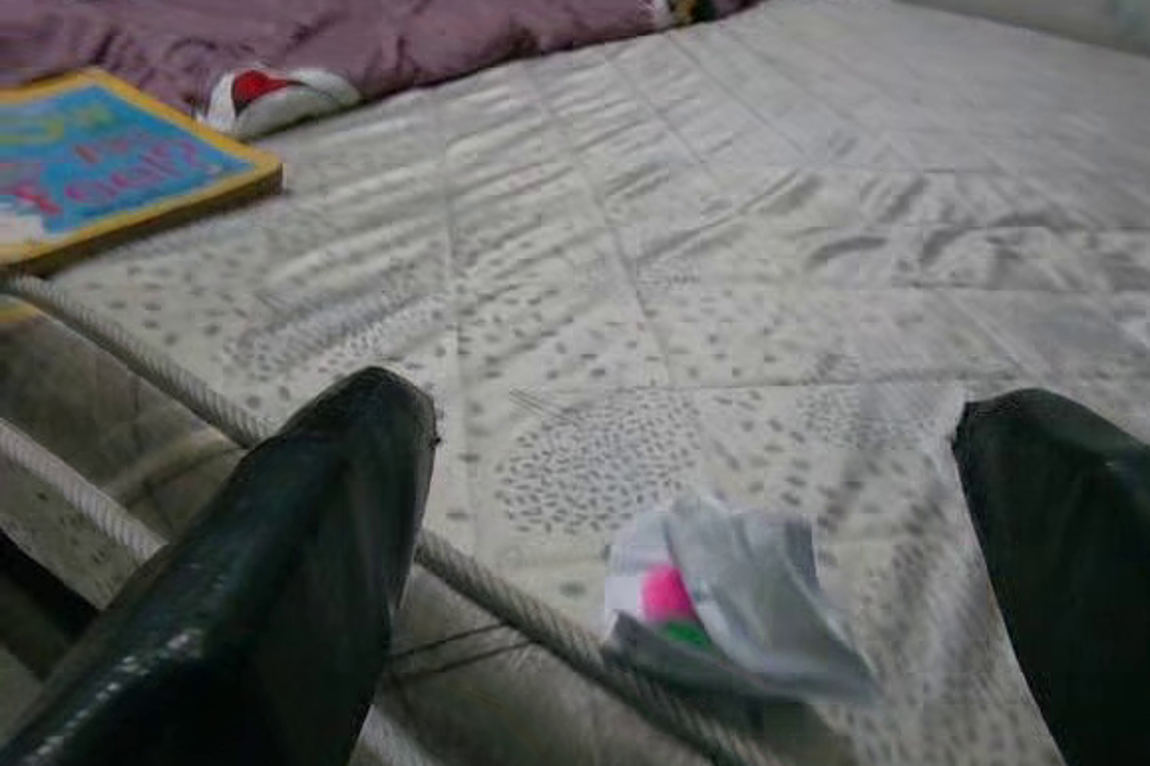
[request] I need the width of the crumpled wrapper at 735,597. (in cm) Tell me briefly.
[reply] A gripper closing on the crumpled wrapper at 735,597 needs an opening of about 5.5 cm.
